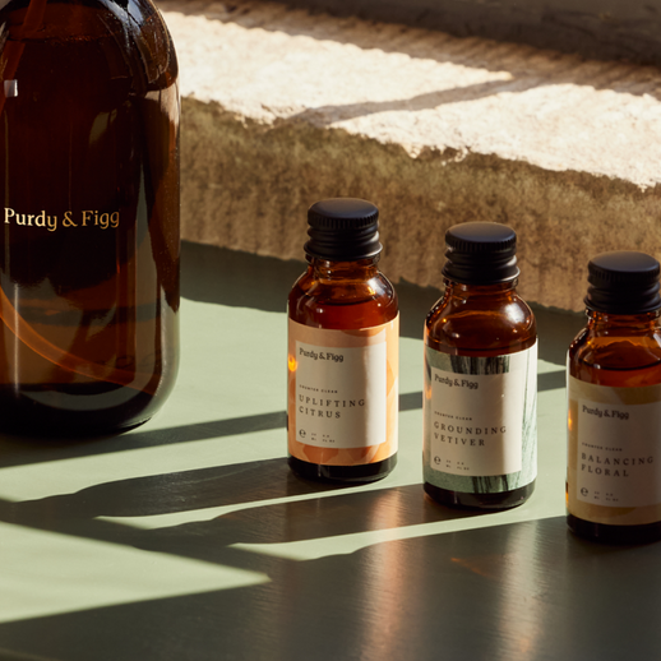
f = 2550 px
Prompt: Edge to edge, how wide is the bottle label at (480,421)? In cm, please. No need to be exact. Reply in plain English.
Response: Somewhere near 3 centimeters.

Prompt: How far is the bottle label at (480,421) from the small amber glass bottle at (623,408)? In cm, please. No need to be exact. Reply in plain English.
Response: Somewhere around 5 centimeters.

Prompt: At what distance from the camera does the small amber glass bottle at (623,408) appear? In cm, please. No need to be exact. Reply in plain English.
Response: It's about 75 centimeters away.

